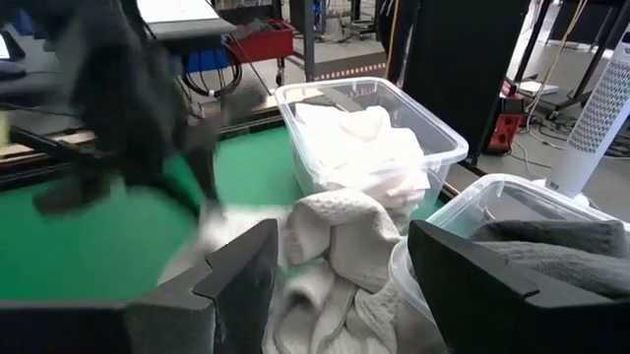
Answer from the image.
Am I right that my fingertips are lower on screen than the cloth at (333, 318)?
no
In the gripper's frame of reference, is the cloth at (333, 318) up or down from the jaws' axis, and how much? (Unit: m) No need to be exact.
down: 0.19 meters
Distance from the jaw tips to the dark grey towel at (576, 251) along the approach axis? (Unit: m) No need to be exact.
approximately 0.09 meters
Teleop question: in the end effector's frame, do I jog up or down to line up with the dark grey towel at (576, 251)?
down
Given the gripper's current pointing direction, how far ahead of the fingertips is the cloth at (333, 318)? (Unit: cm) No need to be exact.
approximately 15 centimeters
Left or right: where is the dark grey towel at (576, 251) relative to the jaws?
right
